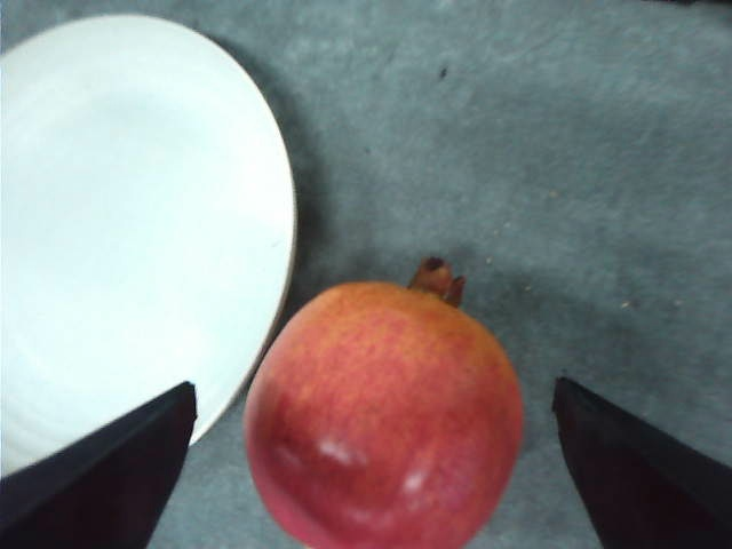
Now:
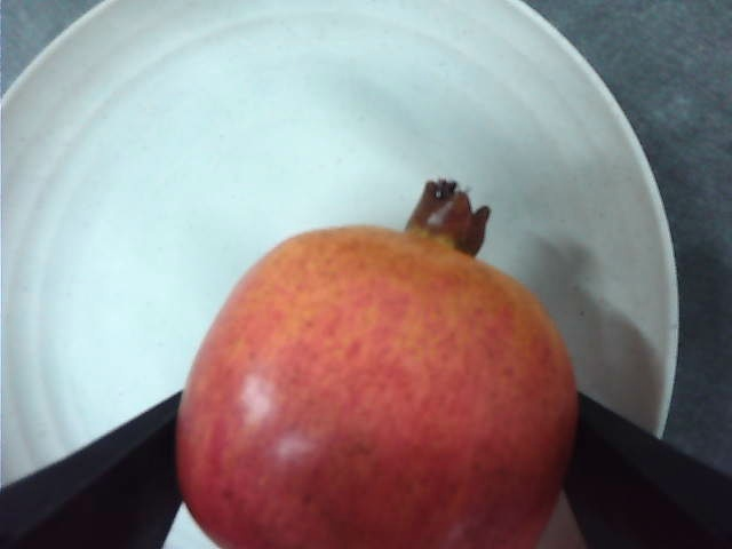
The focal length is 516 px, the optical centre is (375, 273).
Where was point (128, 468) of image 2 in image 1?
on the gripper
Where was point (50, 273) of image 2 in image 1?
out of view
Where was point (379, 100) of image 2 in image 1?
[126, 109]
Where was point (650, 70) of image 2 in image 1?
[275, 31]
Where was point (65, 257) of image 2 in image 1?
out of view
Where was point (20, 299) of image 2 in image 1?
out of view
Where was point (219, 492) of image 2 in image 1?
moved
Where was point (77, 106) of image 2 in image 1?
out of view
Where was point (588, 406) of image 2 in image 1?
on the gripper
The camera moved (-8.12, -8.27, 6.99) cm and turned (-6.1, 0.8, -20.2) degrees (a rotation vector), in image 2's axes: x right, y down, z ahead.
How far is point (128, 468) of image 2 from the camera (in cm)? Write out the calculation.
In image 1: it moves with the camera, so can't triangulate
Depth by eye ≈ 8.9 cm
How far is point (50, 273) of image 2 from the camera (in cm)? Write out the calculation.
In image 1: out of view, so can't triangulate
Depth by eye ≈ 16.1 cm
